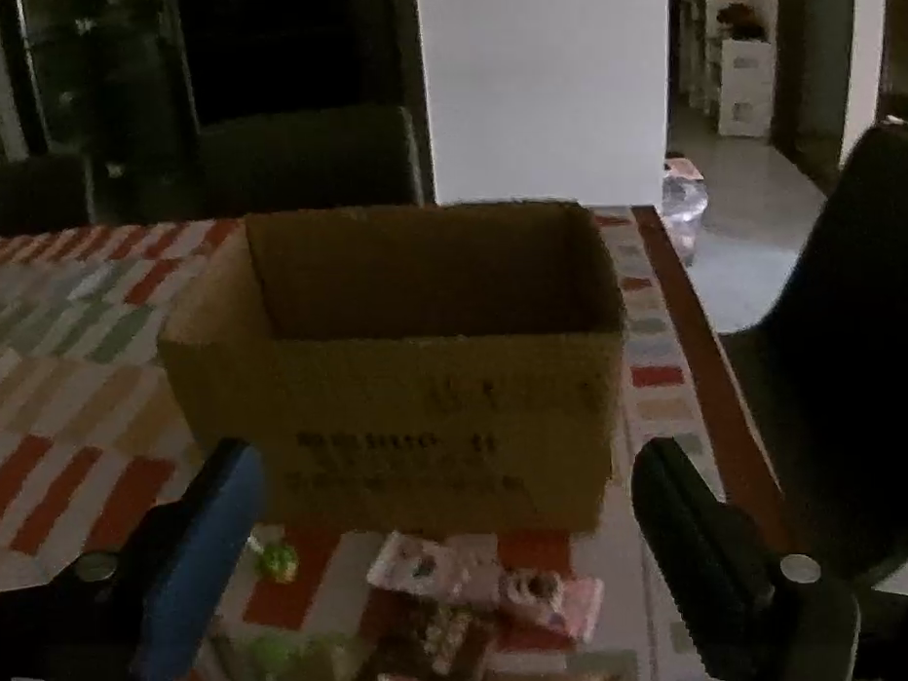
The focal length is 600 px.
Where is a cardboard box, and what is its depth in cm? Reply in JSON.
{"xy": [414, 366], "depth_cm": 26.5}
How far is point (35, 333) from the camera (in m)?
0.57
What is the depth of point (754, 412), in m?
0.69
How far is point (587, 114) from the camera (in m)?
1.42
